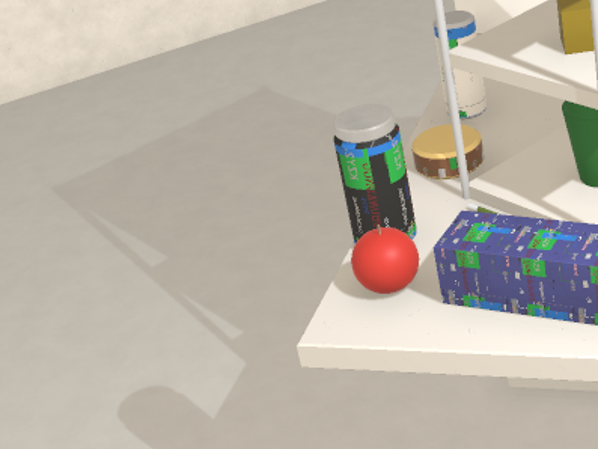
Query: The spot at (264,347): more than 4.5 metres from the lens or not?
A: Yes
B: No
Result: B: No
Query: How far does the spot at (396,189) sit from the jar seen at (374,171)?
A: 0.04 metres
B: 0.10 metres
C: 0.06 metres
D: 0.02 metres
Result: A: 0.04 metres
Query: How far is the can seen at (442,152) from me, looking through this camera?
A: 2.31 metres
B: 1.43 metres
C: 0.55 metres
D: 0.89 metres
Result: B: 1.43 metres
